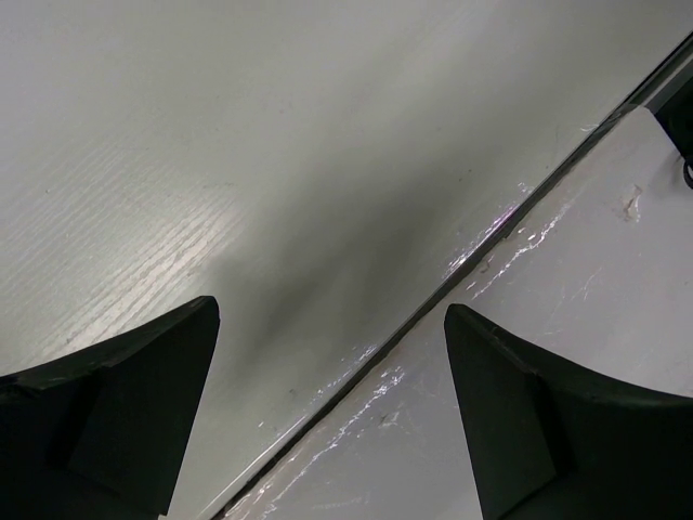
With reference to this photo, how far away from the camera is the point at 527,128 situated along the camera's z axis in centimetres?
22.6

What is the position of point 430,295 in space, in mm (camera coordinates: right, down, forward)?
(44, 16, 222)

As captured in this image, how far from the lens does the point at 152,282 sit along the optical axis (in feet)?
0.654

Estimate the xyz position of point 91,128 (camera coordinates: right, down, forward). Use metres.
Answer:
(-0.116, -0.062, 0.191)

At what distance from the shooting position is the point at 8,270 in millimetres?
189

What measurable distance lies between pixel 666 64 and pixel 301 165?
216mm

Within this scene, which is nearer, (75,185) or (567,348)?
(75,185)

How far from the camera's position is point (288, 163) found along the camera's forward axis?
20.7 cm

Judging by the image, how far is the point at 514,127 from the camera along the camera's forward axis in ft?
0.738

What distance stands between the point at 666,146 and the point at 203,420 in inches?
11.34

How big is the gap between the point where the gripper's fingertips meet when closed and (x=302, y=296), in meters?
0.064

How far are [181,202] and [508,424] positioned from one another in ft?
0.553

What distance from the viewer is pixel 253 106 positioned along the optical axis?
20.3 cm

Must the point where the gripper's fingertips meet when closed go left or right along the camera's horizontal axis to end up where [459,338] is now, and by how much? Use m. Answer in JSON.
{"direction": "right", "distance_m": 0.041}

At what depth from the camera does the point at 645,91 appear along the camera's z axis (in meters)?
0.237

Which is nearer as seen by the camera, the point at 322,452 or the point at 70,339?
the point at 70,339

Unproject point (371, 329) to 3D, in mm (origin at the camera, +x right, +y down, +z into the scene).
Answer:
(13, 34, 218)

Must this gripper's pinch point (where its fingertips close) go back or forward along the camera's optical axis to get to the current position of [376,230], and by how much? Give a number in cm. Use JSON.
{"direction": "forward", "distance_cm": 6.6}

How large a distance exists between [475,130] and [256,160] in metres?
0.114

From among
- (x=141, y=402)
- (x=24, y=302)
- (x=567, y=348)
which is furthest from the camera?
(x=567, y=348)

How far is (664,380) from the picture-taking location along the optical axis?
0.810 feet

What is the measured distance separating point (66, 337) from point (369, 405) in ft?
0.487

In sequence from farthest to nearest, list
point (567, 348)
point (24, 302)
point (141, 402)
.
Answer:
point (567, 348) → point (24, 302) → point (141, 402)

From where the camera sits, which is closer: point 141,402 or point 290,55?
point 141,402

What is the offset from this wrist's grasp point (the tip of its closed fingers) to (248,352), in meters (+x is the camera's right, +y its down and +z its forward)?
(-0.042, 0.027, 0.059)

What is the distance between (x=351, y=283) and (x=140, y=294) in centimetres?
10.1

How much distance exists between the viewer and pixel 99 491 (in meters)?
0.081
